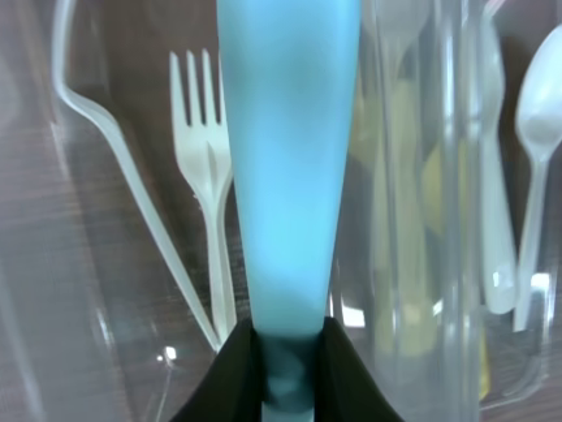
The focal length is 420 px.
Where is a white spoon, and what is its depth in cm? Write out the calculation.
Pixel: (497, 233)
Endpoints: (498, 42), (498, 313)
Size in pixels = 313 - 42 = 271 px
Real size ~ 15.2 cm
Depth = focal length * real size / size in pixels = 420 * 15.2 / 271 = 23.6 cm
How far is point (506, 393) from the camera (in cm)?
26.1
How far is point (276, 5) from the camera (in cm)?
6.3
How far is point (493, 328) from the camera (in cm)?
24.9
